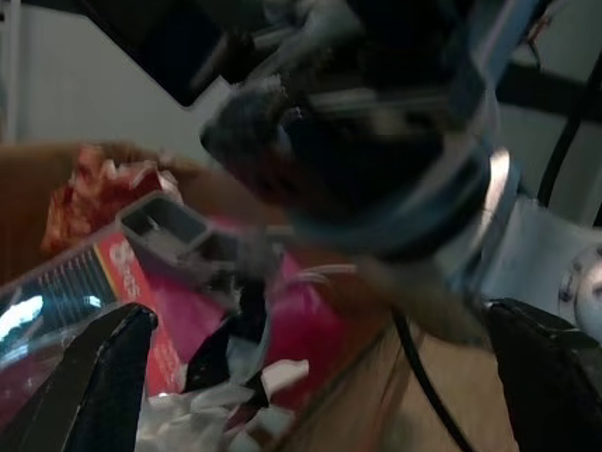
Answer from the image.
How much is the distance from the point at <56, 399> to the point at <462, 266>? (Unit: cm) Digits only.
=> 15.5
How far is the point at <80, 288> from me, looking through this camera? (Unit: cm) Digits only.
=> 22.7
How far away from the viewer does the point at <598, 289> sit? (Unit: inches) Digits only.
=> 8.1
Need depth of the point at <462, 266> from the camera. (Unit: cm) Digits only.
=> 20.1
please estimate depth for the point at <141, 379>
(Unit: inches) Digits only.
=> 3.7
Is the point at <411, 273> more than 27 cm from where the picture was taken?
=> no
